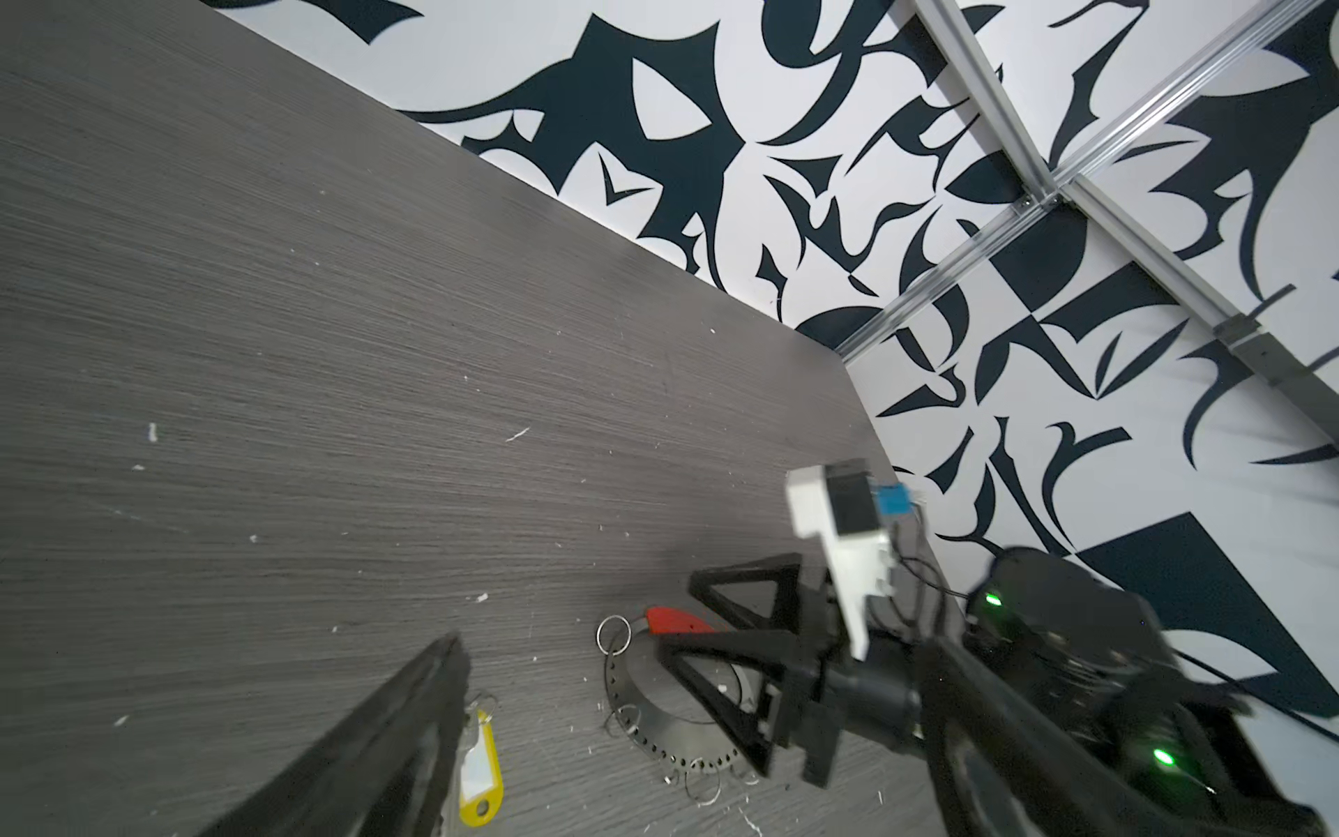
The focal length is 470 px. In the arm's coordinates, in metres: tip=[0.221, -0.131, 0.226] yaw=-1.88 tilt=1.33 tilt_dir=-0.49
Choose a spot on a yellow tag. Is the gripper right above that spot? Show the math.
Yellow tag: pixel (481, 774)
Going straight down, the gripper lands at: (390, 812)
Gap right in the image ≈ 0.036 m
Gap up in the image ≈ 0.017 m
Image right, in the arm's axes = (cos(yaw), sin(yaw)) = (cos(-1.88), sin(-1.88)) = (-0.304, -0.953)
Image up, in the arm's axes = (-sin(yaw), cos(yaw)) = (0.953, -0.304)
Move = gap right * image right + gap up * image up = 0.036 * (-0.304, -0.953) + 0.017 * (0.953, -0.304) = (0.005, -0.039) m
Target = tip + move = (0.221, -0.131) + (0.005, -0.039) = (0.226, -0.170) m
Distance to move = sqrt(0.005^2 + (-0.039)^2) = 0.039 m
Lined up (within 0.02 m)? 0.039 >= 0.02, so no
